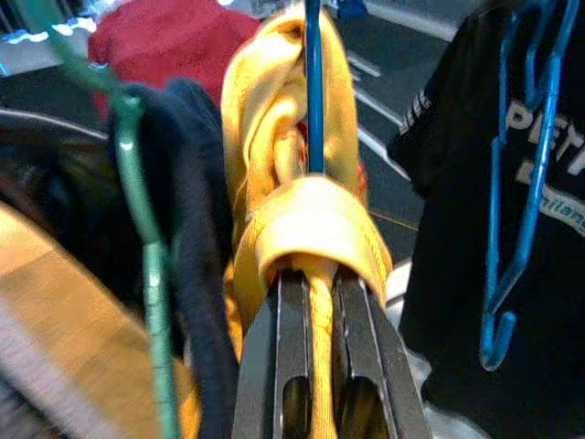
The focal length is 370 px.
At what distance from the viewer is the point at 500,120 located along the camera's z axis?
0.41m

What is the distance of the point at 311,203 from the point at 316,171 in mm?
39

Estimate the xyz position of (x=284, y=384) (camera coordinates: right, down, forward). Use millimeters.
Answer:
(-2, 30, 67)

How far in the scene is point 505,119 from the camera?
1.348 feet

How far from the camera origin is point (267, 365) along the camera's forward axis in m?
0.07

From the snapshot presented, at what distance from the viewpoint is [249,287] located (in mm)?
116

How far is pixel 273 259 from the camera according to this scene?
0.09m

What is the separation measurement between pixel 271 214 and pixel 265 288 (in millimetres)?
19

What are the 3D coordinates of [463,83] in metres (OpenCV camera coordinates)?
(0.204, -0.164, 0.449)

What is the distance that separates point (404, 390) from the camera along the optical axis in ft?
0.22

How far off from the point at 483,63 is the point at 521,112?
2.81 inches

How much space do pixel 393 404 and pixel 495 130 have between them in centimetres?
44.3

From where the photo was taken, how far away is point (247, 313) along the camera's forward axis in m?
0.12

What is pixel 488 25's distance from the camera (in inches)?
15.74

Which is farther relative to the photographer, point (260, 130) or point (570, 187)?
point (570, 187)

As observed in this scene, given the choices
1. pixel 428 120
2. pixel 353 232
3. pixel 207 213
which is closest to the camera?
pixel 353 232
